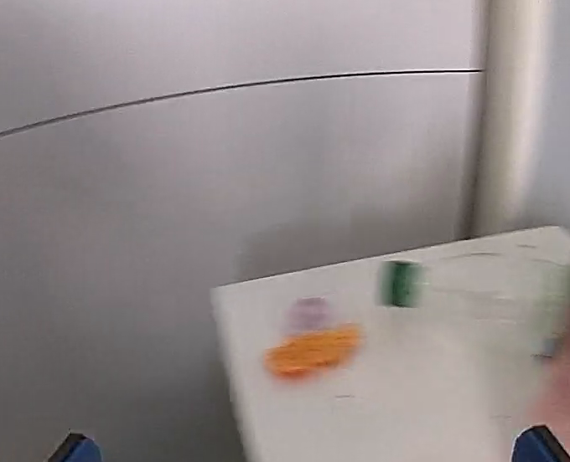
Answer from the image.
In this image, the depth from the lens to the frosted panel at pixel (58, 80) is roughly 426 millimetres.
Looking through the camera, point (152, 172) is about 490 millimetres away.
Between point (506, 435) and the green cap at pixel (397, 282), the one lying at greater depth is the green cap at pixel (397, 282).
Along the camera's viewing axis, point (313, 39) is 467 millimetres out.
